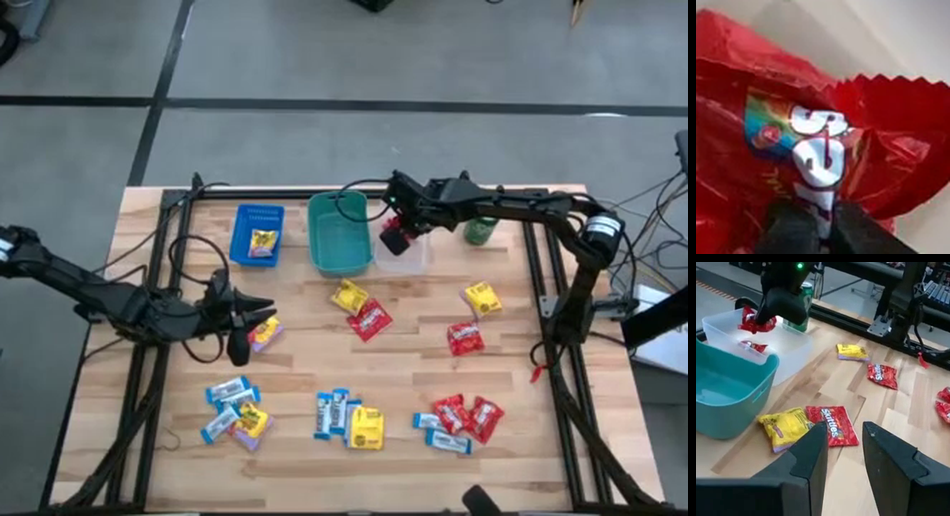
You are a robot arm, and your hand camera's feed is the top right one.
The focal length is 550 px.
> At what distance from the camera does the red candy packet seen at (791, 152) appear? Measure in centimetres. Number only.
10.0
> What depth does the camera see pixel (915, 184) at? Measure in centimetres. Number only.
11.2
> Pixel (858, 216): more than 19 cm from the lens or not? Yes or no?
No
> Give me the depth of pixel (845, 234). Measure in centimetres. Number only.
8.9
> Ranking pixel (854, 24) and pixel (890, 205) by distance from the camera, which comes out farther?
pixel (854, 24)
